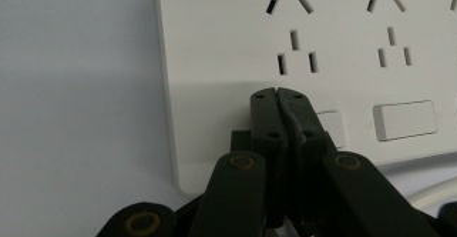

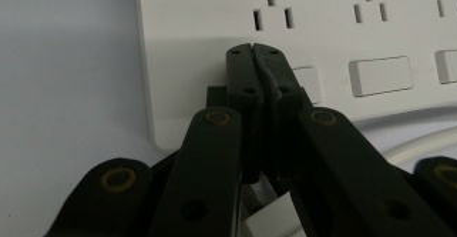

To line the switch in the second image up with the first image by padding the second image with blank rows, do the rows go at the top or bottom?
Top.
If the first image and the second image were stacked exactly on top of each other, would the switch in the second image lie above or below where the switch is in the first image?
Above.
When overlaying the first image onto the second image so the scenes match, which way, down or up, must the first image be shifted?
Up.
